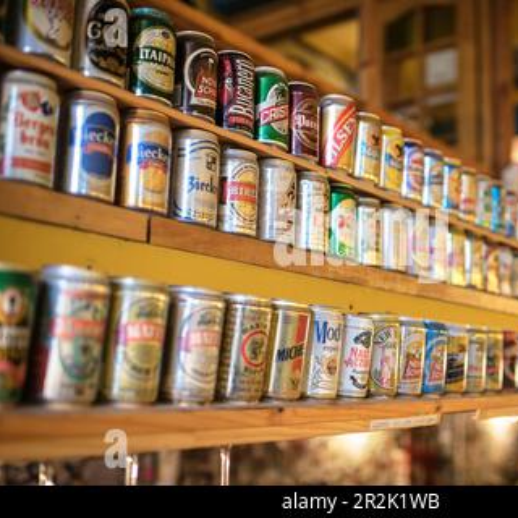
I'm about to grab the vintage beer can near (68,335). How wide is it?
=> 62 millimeters
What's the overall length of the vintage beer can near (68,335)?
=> 122 millimeters
